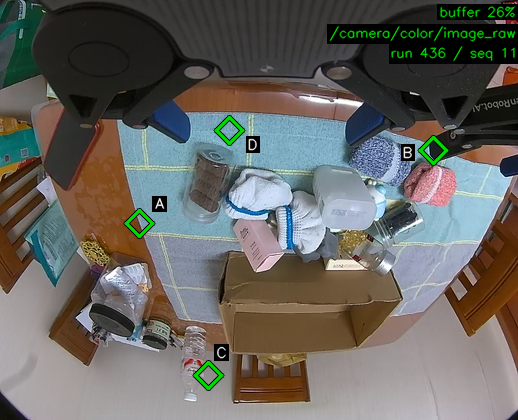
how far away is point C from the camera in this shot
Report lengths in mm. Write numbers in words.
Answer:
One thousand nineteen millimetres.
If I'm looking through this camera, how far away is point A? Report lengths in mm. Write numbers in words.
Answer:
Three hundred seventy-one millimetres.
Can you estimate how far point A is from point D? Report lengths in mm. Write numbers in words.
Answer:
Two hundred thirty millimetres.
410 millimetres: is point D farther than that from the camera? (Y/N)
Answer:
N.
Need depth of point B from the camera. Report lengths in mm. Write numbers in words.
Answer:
One hundred forty-five millimetres.
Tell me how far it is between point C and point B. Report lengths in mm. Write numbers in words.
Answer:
One thousand four hundred three millimetres.
